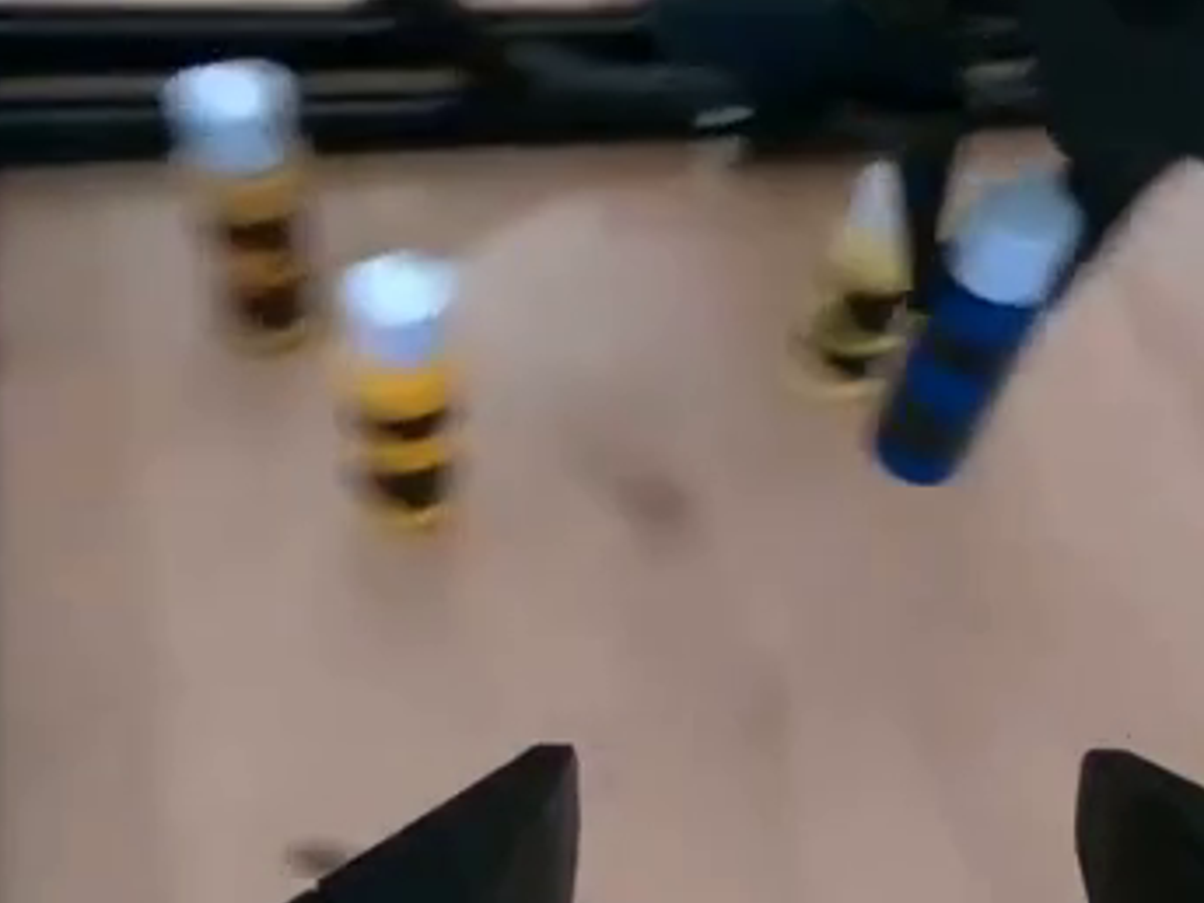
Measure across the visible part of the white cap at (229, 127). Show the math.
Physical span ≈ 3.3 cm
Endpoints: (229, 61), (229, 173)
Span in pixels = 173 - 61 = 112 px
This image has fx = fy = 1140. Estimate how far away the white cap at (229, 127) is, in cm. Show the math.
Distance from the camera = focal length * physical span / span in pixels = 1140 * 3.3 / 112 = 33.6 cm
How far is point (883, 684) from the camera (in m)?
0.401
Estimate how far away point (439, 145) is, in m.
0.491
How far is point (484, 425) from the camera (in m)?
0.423
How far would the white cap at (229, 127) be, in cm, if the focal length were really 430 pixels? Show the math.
Distance from the camera = focal length * physical span / span in pixels = 430 * 3.3 / 112 = 12.7 cm
